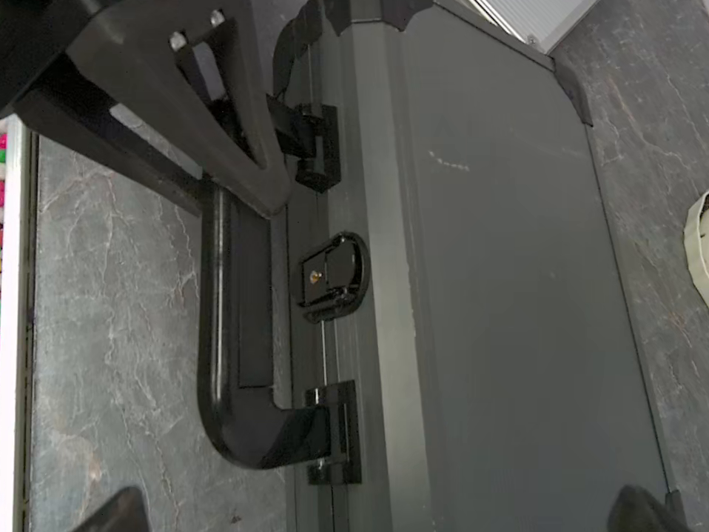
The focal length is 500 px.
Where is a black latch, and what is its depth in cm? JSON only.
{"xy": [335, 278], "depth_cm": 20.7}
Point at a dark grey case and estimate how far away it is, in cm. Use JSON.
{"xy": [473, 371], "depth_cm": 21.3}
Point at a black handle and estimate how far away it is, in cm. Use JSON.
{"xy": [266, 436], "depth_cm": 17.2}
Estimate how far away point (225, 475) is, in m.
0.304
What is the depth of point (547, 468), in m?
0.227
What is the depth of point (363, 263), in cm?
20.4
